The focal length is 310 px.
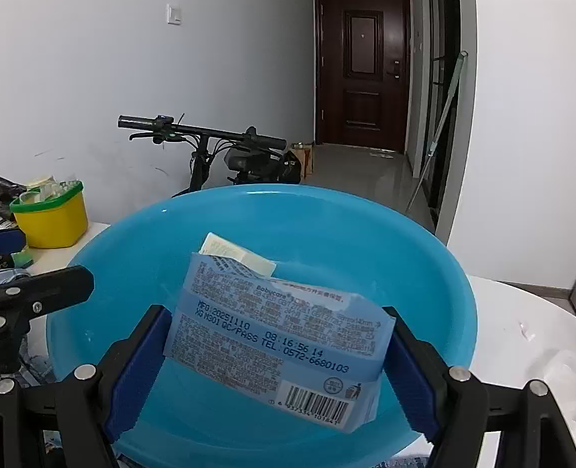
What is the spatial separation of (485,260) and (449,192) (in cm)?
40.8

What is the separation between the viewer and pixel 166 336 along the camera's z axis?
101 millimetres

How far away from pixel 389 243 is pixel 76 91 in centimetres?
94.1

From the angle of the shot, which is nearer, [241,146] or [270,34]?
[241,146]

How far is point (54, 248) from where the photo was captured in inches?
16.51

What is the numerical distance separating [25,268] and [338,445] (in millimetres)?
513

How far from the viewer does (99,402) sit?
0.193 feet

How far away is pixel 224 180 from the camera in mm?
1764

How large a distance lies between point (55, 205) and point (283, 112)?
2.54m

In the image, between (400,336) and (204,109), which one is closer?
(400,336)

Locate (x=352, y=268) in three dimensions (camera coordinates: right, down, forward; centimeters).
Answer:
(7.5, 3.9, 35.1)

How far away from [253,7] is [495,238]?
2035 millimetres

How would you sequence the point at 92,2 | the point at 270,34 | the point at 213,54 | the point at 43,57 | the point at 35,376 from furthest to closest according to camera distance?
the point at 270,34 → the point at 213,54 → the point at 92,2 → the point at 43,57 → the point at 35,376

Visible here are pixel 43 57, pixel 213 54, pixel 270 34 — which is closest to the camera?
pixel 43 57

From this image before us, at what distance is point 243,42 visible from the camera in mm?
1664

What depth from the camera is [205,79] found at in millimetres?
1379

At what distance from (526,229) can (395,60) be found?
2.94 m

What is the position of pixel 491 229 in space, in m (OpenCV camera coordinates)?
(1.015, -0.014, 1.295)

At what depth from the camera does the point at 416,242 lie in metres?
0.28

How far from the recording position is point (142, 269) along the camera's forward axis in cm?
31.1

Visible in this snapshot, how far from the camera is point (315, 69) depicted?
3615 mm

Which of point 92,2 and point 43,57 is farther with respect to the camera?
point 92,2

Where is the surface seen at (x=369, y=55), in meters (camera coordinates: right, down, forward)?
(1.058, -2.229, 3.321)
